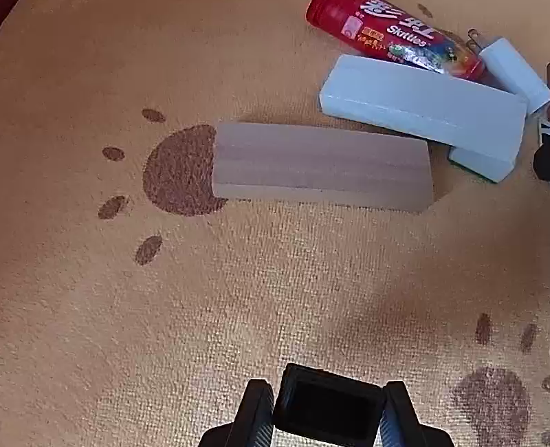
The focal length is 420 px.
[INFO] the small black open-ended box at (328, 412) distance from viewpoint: 108 mm
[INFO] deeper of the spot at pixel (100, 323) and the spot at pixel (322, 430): the spot at pixel (100, 323)
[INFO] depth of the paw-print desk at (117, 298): 158 mm
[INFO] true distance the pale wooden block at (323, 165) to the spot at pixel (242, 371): 86 mm
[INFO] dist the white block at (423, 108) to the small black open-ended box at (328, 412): 127 mm
